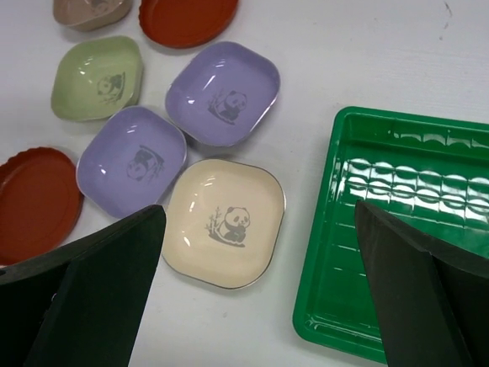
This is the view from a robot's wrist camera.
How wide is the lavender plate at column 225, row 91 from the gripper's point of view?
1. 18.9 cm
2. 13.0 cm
2
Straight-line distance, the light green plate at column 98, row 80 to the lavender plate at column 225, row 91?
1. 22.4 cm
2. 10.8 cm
1
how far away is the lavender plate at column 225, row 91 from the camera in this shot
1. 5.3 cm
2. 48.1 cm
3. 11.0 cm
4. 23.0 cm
2
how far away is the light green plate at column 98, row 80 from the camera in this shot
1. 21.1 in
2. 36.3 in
1
